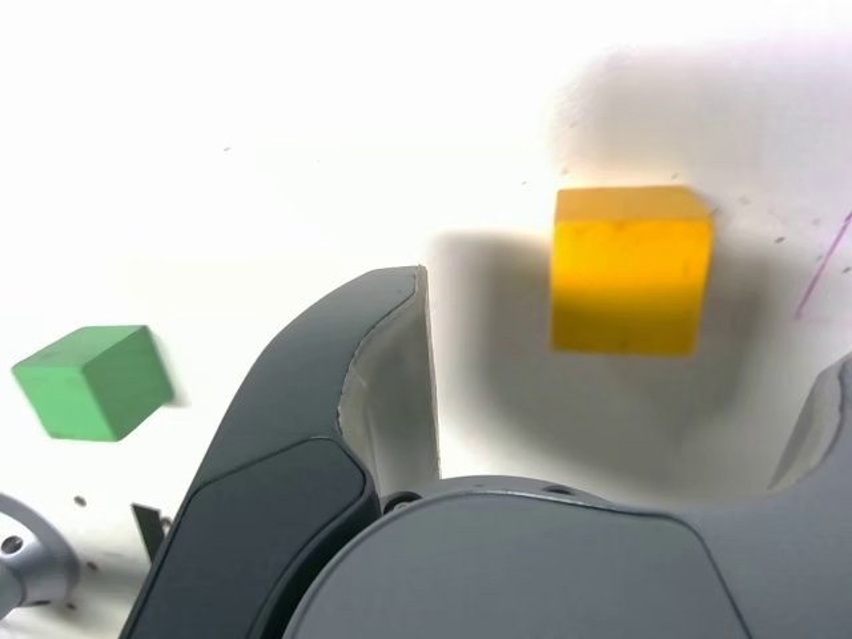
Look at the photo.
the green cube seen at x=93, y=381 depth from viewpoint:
21.9 centimetres
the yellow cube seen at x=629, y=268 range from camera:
13.9 centimetres
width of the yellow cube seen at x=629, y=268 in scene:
4.0 centimetres
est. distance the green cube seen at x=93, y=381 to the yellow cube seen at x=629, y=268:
21.4 centimetres
